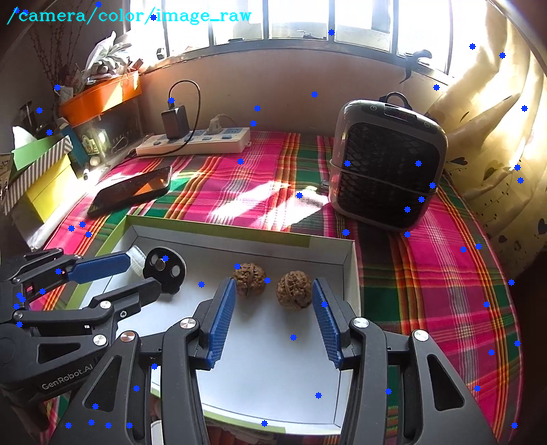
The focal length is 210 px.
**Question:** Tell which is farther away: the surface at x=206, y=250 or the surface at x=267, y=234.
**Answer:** the surface at x=206, y=250

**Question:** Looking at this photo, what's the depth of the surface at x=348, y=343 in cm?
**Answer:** 7 cm

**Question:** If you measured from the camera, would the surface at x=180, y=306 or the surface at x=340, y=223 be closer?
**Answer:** the surface at x=180, y=306

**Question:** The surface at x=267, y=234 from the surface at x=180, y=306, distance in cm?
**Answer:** 10 cm

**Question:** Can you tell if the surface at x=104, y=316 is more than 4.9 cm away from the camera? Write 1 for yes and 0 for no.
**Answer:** 1

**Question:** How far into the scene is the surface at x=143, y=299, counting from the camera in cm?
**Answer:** 12 cm

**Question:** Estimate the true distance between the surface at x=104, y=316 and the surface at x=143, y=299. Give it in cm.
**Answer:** 4 cm

